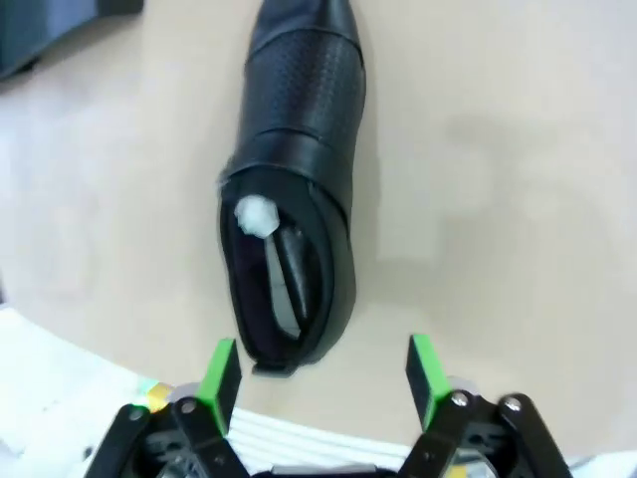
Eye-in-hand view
How far is the spot at (98, 20) from me, looking through this camera? Tell me briefly.
Roughly 23.0 centimetres.
Measure the spot at (190, 123) to the spot at (536, 335), straight line. Tell me briefly.
I get 32.7 centimetres.
How far is the spot at (536, 335) from where the picture was taken? Tell me briefly.
The depth is 23.4 centimetres.
Report the point-to-point distance between the spot at (144, 239) and the spot at (551, 153). Tell me briefly.
Approximately 35.7 centimetres.
Camera-to-spot at (45, 38) range? Tell me briefly.
24.0 centimetres.
the depth at the spot at (190, 123)? Tell me briefly.
Approximately 28.1 centimetres.
